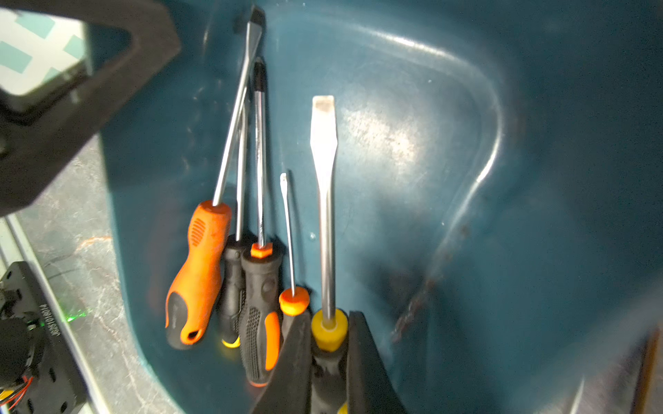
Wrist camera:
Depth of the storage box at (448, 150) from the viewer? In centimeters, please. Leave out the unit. 9.9
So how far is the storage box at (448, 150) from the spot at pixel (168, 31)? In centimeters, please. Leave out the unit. 12.3
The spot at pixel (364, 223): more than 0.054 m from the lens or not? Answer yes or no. yes
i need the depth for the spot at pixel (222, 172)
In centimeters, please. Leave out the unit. 13.3
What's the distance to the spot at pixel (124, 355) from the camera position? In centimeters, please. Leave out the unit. 23.1
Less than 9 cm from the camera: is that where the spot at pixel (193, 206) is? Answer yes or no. no
